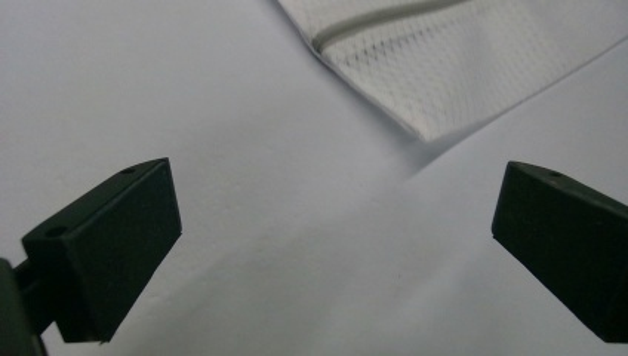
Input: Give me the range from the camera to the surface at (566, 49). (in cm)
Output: The camera is 21.5 centimeters from the surface at (566, 49).
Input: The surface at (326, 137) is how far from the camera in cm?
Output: I'd estimate 16.4 centimeters.
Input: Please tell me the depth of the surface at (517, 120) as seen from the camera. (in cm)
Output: Close to 18.1 centimeters.
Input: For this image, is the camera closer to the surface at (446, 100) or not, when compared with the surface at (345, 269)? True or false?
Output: false
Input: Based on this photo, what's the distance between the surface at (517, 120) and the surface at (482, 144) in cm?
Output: Best guess: 3.1 centimeters.
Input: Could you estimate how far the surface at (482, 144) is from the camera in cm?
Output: That's 17.0 centimeters.
